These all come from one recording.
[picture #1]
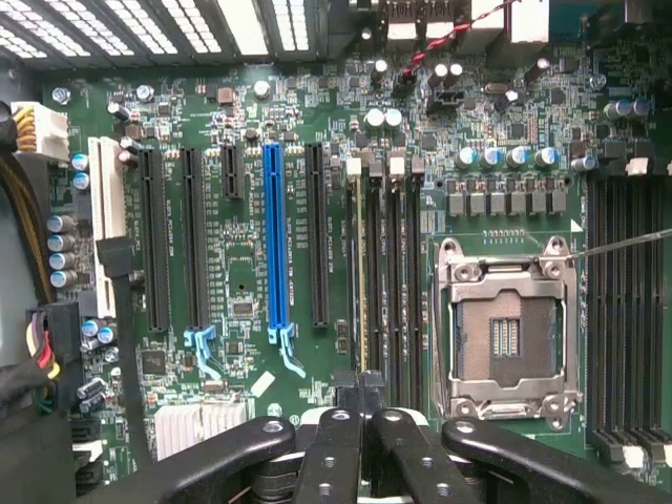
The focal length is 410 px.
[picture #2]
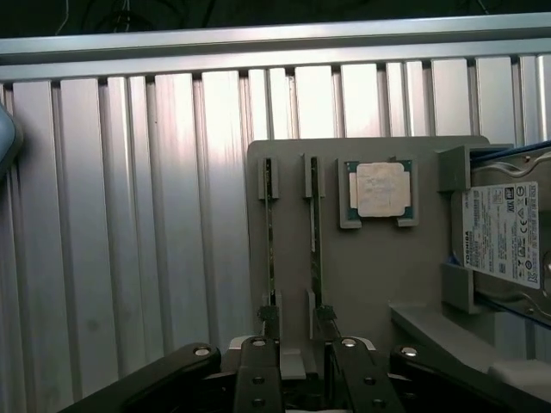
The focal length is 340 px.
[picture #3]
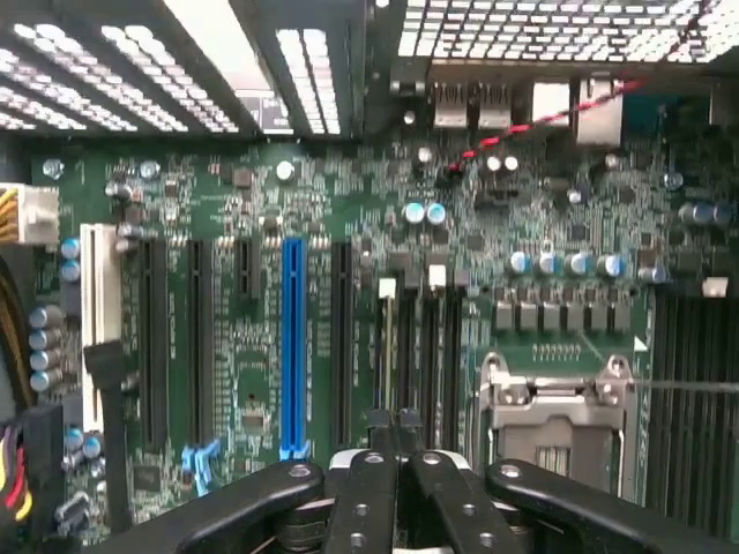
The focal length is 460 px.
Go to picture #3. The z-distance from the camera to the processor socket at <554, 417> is 20.1 cm.
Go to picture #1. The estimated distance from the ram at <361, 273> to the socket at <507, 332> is 8.2 cm.
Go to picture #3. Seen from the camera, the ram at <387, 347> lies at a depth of 19.9 cm.
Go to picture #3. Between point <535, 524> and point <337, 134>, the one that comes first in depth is point <535, 524>.
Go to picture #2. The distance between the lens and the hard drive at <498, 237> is 22.1 cm.
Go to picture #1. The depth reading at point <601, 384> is 21.4 cm.
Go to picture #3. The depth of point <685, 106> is 18.8 cm.
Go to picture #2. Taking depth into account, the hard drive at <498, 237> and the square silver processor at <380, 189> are 8.7 cm apart.
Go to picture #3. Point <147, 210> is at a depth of 19.8 cm.
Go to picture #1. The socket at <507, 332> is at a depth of 21.4 cm.
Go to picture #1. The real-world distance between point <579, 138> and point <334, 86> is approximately 12.8 cm.
